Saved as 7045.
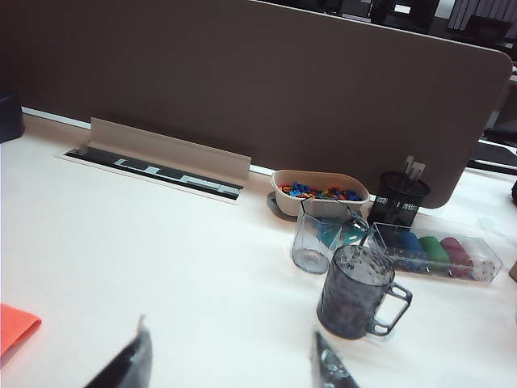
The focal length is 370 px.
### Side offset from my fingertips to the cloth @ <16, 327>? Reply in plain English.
Roughly 257 millimetres left for the cloth @ <16, 327>.

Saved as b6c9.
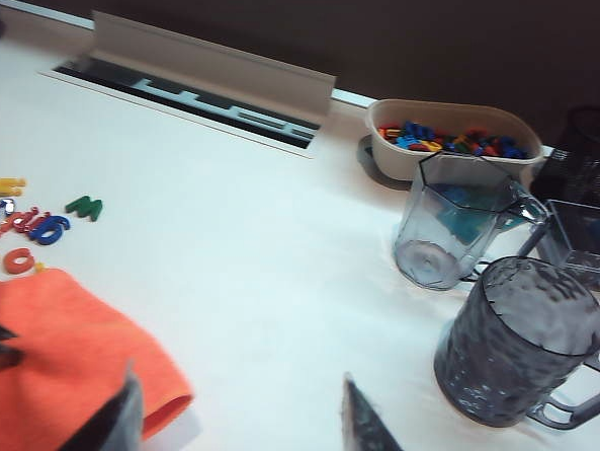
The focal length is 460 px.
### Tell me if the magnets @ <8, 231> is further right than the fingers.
nope

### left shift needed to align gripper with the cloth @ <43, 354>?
yep

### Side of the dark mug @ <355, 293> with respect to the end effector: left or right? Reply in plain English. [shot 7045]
I'd say right.

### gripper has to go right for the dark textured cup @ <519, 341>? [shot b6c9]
yep

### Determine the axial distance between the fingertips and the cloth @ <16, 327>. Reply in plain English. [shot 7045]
Looks like 190 millimetres.

